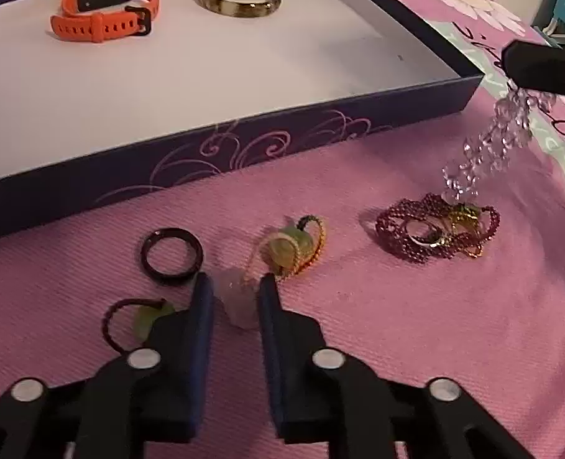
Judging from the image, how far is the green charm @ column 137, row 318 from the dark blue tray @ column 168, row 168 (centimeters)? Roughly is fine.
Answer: 6 centimeters.
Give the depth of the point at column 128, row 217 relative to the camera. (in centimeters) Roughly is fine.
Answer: 14 centimeters.
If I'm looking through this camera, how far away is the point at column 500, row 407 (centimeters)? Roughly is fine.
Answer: 13 centimeters.
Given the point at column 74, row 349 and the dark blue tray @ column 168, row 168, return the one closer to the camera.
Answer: The point at column 74, row 349.
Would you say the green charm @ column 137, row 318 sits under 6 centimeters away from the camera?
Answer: Nope.
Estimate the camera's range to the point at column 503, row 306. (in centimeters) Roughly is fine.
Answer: 15 centimeters.
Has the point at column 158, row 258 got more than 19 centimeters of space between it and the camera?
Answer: Nope.
